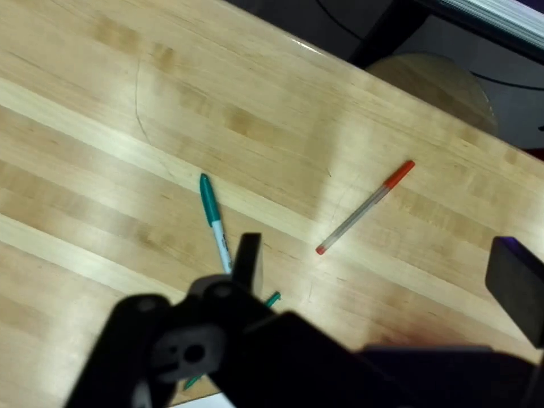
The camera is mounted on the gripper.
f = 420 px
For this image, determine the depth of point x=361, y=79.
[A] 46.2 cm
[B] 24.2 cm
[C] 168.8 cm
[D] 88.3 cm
A
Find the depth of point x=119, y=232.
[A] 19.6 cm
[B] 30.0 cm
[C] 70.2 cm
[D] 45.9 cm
D
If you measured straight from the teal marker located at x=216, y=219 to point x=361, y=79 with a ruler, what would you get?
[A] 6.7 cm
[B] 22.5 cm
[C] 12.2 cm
B
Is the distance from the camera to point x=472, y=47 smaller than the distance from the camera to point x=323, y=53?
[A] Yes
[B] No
B
